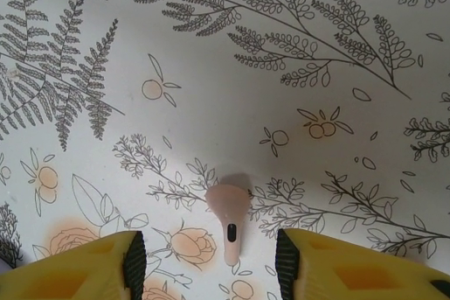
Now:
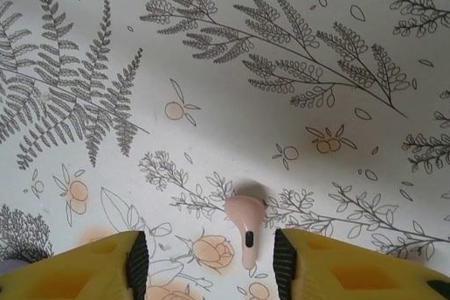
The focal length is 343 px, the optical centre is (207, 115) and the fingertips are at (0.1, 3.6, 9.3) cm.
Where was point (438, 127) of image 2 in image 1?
[445, 110]
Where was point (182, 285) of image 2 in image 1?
[159, 282]
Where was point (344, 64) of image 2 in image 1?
[342, 38]
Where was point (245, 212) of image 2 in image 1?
[229, 203]
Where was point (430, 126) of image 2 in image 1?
[436, 109]
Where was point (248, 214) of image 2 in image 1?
[231, 205]
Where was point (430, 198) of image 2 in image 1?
[434, 189]
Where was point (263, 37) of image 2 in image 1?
[252, 6]
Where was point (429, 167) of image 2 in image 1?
[434, 155]
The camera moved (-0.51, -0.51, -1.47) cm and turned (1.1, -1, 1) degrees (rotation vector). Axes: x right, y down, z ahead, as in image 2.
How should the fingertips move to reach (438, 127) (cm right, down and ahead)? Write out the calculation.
Same point in image 1: (445, 110)
Lens distortion: small
With the camera's turn undone = (445, 110) rotated by (-1.1, 1, -1) degrees = (454, 112)
Parallax in x = 454 - 438 = 16 px
Pixels from centre = 454 - 207 = 247 px
Depth = (focal length · move right - pixels from centre · move ahead) / parallax = (343 · (-0.51) - 247 · (-1.47)) / 16 = (-174.93 - (-363.09)) / 16 = 188.16 / 16 = 11.8 cm
Right of the camera ≈ 8.1 cm
Down from the camera ≈ 0.4 cm
Offset = (right, down, depth) - fingertips = (8.1, 0.4, 11.8) - (0.1, 3.6, 9.3) = (8.0, -3.2, 2.5) cm
Between the fingers? no
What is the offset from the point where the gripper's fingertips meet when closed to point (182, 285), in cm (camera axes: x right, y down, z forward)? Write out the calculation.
Same point in image 1: (159, 282)
Lens distortion: small
With the camera's turn undone = (159, 282) rotated by (-1.1, 1, -1) degrees = (168, 291)
Parallax in x = 168 - 182 = -14 px
Pixels from centre = 168 - 207 = -39 px
Depth = (focal length · move right - pixels from centre · move ahead) / parallax = (343 · (-0.51) - (-39) · (-1.47)) / (-14) = (-174.93 - 57.33) / (-14) = -232.26 / (-14) = 16.6 cm
Right of the camera = (x - centre x) · depth / focal length = (182 - 207) · 16.6 / 343 = -1.2 cm
Down from the camera = (y - centre y) · depth / focal length = (285 - 115) · 16.6 / 343 = 8.2 cm
Offset = (right, down, depth) - fingertips = (-1.2, 8.2, 16.6) - (0.1, 3.6, 9.3) = (-1.3, 4.6, 7.3) cm
Between the fingers? no
